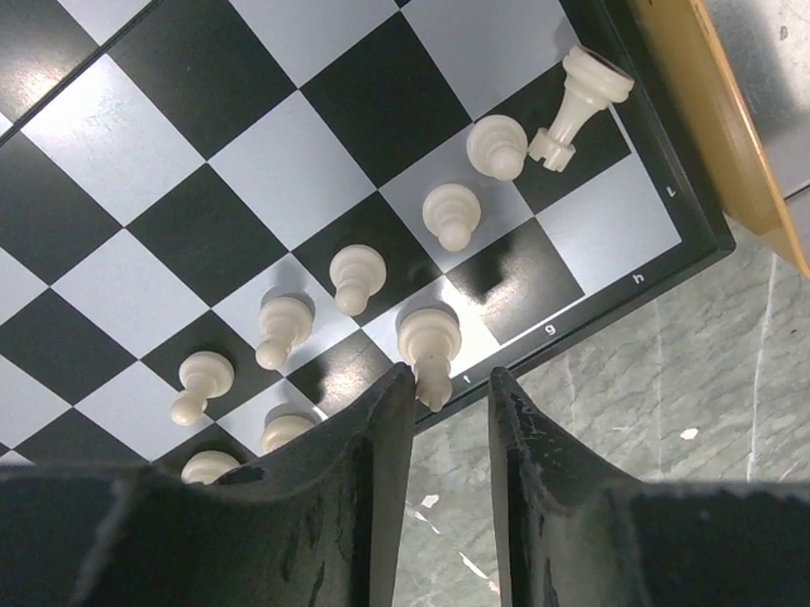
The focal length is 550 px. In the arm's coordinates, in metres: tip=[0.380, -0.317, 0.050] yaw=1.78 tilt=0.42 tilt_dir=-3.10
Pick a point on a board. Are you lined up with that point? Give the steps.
Board: pixel (211, 138)
Going straight down, the gripper lands at: (448, 336)
Gap right in the picture ≈ -0.060 m
Gap up in the picture ≈ 0.058 m
Picture right, in the arm's axes = (cos(yaw), sin(yaw)) = (cos(1.78), sin(1.78)) = (-0.208, 0.978)
Picture up, in the arm's axes = (-sin(yaw), cos(yaw)) = (-0.978, -0.208)
Move = gap right · picture right + gap up · picture up = -0.060 · (-0.208, 0.978) + 0.058 · (-0.978, -0.208) = (-0.044, -0.071) m
Target = tip + move = (0.380, -0.317) + (-0.044, -0.071) = (0.336, -0.388) m
Distance to move = √((-0.044)² + (-0.071)²) = 0.084 m
Lined up (within 0.02 m)? 0.084 ≥ 0.02, so no
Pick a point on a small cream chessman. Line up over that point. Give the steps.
Small cream chessman: pixel (599, 85)
Going straight down, the gripper lands at: (448, 336)
Gap right in the picture ≈ 0.036 m
Gap up in the picture ≈ 0.072 m
Picture right, in the arm's axes = (cos(yaw), sin(yaw)) = (cos(1.78), sin(1.78)) = (-0.208, 0.978)
Picture up, in the arm's axes = (-sin(yaw), cos(yaw)) = (-0.978, -0.208)
Move = gap right · picture right + gap up · picture up = 0.036 · (-0.208, 0.978) + 0.072 · (-0.978, -0.208) = (-0.078, 0.020) m
Target = tip + move = (0.380, -0.317) + (-0.078, 0.020) = (0.302, -0.297) m
Distance to move = √((-0.078)² + 0.020²) = 0.081 m
Lined up before the move (within 0.02 m)? 0.081 ≥ 0.02, so no
